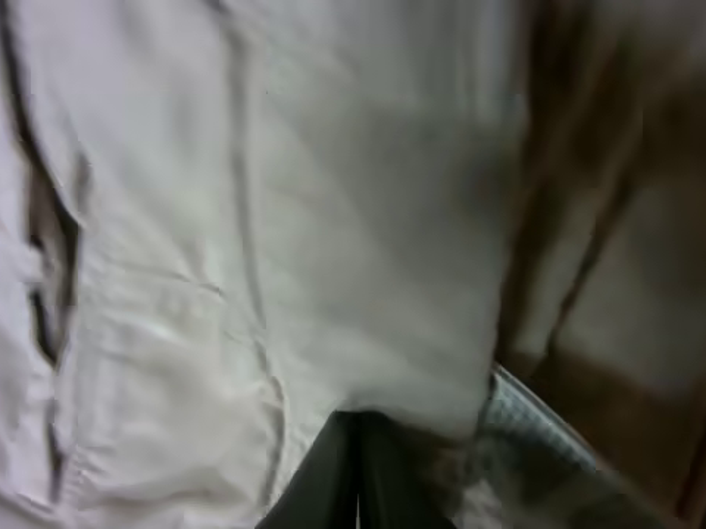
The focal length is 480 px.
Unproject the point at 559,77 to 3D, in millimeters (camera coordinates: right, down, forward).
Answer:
(37, -33, 84)

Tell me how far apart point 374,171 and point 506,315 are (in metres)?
0.039

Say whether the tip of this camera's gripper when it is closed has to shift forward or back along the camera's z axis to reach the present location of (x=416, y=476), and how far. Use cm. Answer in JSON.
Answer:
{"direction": "back", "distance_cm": 2.8}

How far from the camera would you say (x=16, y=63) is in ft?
0.488

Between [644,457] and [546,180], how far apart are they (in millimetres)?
55

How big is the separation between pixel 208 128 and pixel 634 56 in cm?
9.3

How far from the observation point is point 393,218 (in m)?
0.098

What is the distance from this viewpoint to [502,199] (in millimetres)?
90

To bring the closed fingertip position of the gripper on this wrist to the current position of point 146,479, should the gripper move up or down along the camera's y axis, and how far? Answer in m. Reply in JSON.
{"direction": "down", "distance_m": 0.034}

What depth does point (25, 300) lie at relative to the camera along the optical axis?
164 millimetres

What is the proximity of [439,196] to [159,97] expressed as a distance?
3.19 inches

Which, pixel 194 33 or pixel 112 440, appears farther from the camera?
pixel 112 440

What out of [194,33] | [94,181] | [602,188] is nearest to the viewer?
[602,188]

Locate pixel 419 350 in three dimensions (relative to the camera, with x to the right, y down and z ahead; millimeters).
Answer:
(14, 18, 98)

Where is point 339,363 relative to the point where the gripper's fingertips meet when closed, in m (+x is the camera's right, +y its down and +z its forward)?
(-0.004, -0.012, 0.011)

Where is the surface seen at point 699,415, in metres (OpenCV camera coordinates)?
(0.061, 0.027, 0.083)

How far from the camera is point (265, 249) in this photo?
11.6 centimetres

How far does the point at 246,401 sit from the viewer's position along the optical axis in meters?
0.127

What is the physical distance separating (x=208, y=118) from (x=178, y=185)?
0.021m

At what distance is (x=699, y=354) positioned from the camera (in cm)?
8.2

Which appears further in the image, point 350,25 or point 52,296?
point 52,296

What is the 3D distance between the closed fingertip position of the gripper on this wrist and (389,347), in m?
0.019

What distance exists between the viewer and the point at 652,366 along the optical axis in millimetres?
85

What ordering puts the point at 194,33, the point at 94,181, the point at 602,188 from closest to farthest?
the point at 602,188 → the point at 194,33 → the point at 94,181

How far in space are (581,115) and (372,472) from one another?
69 millimetres

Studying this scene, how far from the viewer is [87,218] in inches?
5.68

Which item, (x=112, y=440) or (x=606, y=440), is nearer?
(x=606, y=440)
